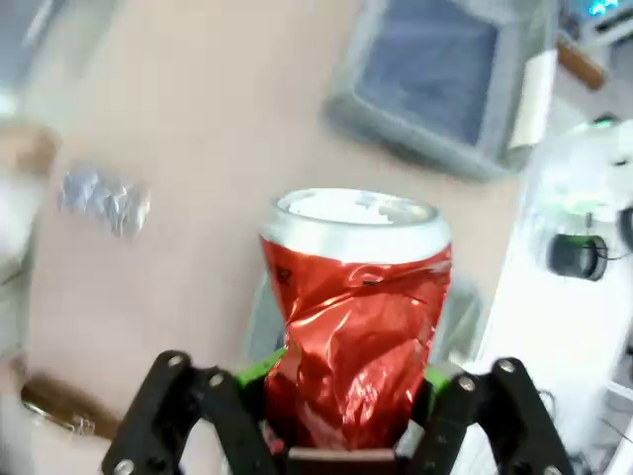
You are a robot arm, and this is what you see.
Which is nearer to the camera, would you say: pixel [614, 281] or the crumpled red can at [356, 317]?
The crumpled red can at [356, 317].
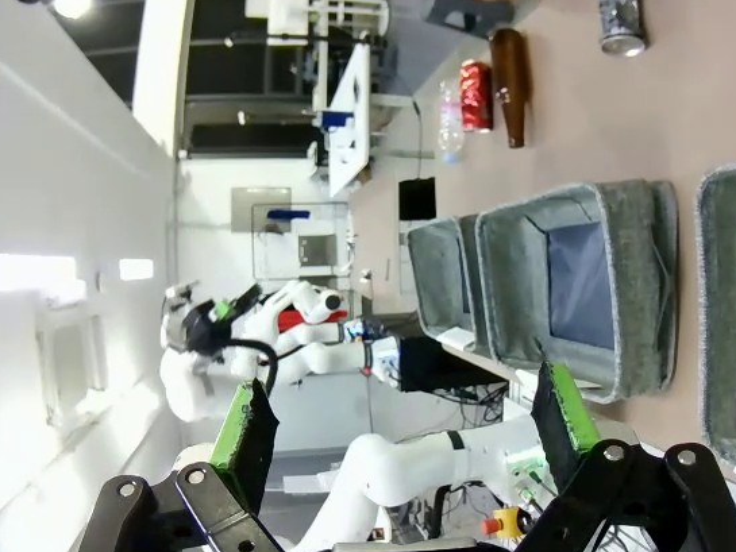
Which is nearer to the camera, would you say: the basket at [719, 325] or the silver can at [617, 8]?
The basket.
